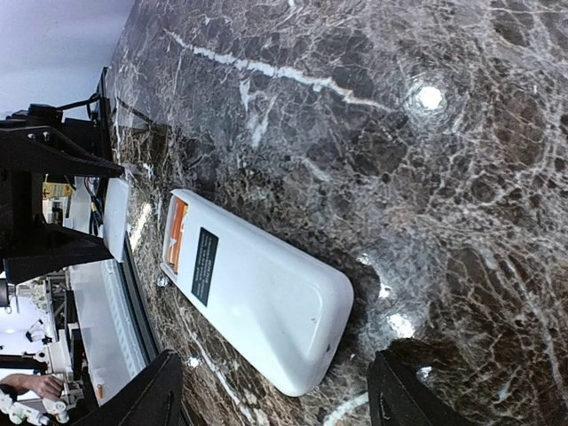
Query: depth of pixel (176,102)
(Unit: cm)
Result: The depth is 22.0 cm.
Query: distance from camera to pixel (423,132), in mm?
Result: I'd estimate 88 mm.
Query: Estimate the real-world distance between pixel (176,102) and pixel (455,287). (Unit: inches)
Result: It's about 8.8 in.
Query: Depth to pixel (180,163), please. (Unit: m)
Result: 0.206 m or so.
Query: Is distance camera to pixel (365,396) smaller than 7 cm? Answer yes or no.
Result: no
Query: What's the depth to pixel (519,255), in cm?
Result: Estimated at 6.6 cm.
